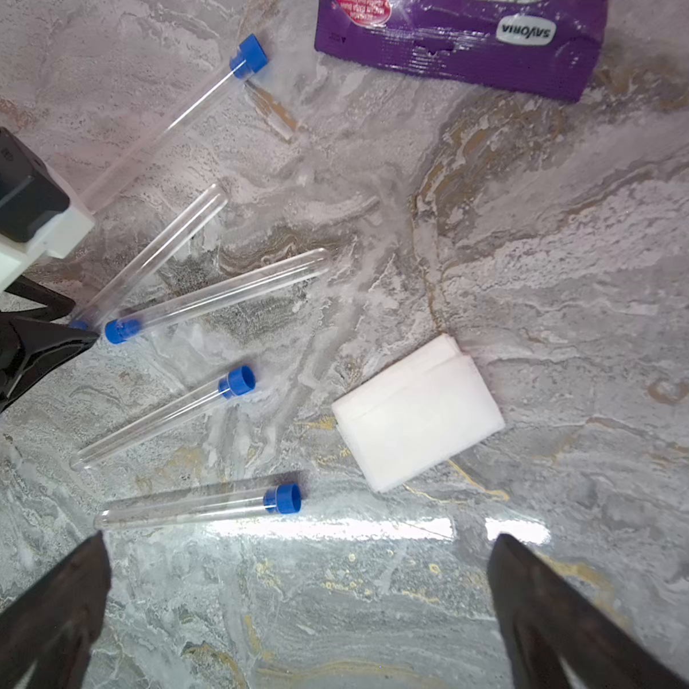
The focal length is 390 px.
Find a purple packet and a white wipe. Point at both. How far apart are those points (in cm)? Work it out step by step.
Purple packet: at (464, 48), depth ~ 18.5 cm
White wipe: at (414, 411), depth ~ 20.4 cm
Difference across the image ~ 16.6 cm
Depth difference = 20.4 - 18.5 = 1.9 cm
Straight-line distance = sqrt(difference across the image**2 + depth difference**2) = sqrt(16.6**2 + 1.9**2) = 16.7 cm
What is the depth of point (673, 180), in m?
0.171
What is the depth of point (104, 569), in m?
0.096
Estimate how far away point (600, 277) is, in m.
0.182
